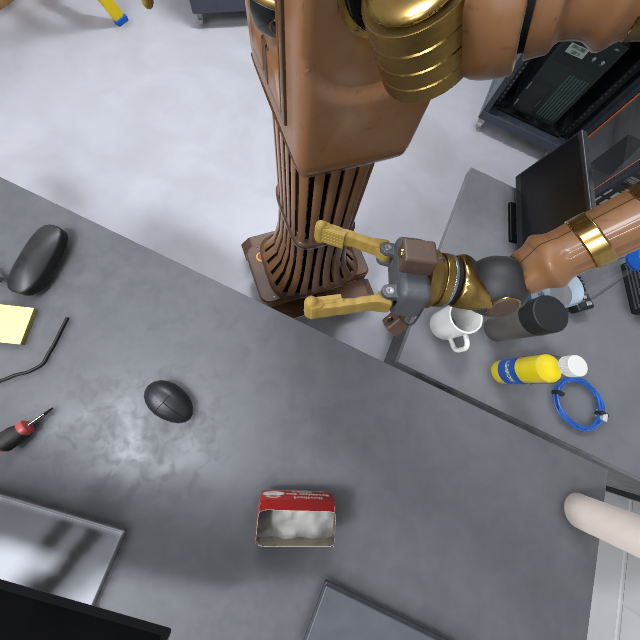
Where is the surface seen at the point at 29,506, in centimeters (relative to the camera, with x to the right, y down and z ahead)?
(-50.8, 32.6, 46.8)

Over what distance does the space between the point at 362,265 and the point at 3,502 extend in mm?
1241

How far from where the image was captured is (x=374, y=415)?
0.58 metres

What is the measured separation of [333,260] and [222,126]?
4.213ft

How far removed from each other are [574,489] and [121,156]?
2.30m

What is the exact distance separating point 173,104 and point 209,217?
2.680 feet

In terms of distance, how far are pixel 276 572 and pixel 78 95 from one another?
2472mm

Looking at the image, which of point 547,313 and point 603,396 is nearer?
point 547,313

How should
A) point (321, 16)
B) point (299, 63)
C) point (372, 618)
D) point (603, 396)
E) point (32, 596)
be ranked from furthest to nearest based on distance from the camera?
1. point (603, 396)
2. point (372, 618)
3. point (32, 596)
4. point (299, 63)
5. point (321, 16)

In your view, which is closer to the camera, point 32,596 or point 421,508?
point 32,596

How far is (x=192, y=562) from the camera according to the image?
483 millimetres

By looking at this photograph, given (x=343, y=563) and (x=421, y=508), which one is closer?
(x=343, y=563)

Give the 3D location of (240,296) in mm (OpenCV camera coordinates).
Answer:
(-182, -54, 615)

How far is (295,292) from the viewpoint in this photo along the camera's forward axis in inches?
47.12

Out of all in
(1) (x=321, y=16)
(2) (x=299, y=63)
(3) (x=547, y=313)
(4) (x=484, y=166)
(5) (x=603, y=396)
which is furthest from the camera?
(4) (x=484, y=166)

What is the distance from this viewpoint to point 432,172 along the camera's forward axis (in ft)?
5.64

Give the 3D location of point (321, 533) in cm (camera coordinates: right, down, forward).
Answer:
(0.3, 38.3, 48.2)

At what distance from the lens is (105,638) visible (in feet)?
1.14

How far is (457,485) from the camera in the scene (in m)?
0.56

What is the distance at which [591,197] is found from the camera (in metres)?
0.61

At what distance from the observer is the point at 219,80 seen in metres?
1.72

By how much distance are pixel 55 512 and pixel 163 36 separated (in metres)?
2.60

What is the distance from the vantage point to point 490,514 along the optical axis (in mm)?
558
